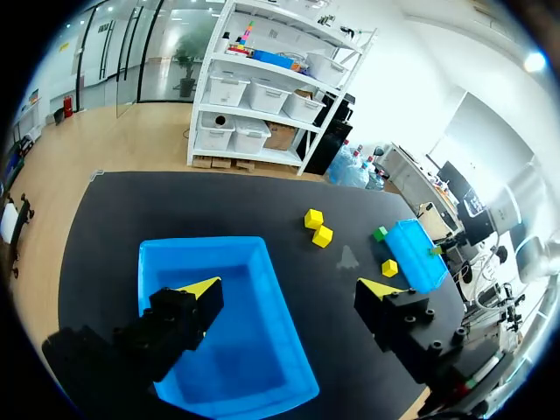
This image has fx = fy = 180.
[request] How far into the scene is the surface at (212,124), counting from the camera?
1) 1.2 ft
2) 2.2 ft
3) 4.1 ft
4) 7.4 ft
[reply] 3)
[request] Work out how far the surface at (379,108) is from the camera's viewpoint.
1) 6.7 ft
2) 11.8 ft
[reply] 1)
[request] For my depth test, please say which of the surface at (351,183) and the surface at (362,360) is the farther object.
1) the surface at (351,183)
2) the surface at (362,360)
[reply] 1)
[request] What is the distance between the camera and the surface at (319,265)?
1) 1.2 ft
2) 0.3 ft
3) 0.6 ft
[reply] 1)
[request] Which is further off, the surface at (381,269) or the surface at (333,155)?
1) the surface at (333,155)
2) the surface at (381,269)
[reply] 1)
